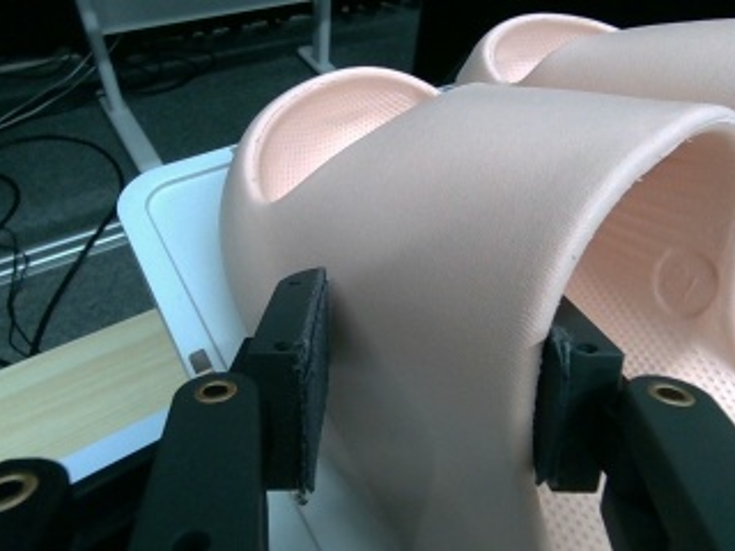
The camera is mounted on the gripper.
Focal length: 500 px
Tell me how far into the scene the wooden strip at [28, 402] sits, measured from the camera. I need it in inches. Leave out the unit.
12.6
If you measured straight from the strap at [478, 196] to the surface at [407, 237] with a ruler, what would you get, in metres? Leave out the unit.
0.014
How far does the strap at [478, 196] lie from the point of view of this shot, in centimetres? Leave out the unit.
7.9
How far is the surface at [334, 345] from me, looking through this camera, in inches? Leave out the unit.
3.8
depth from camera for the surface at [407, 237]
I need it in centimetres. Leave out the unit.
8.6
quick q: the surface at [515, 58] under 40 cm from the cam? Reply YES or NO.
YES
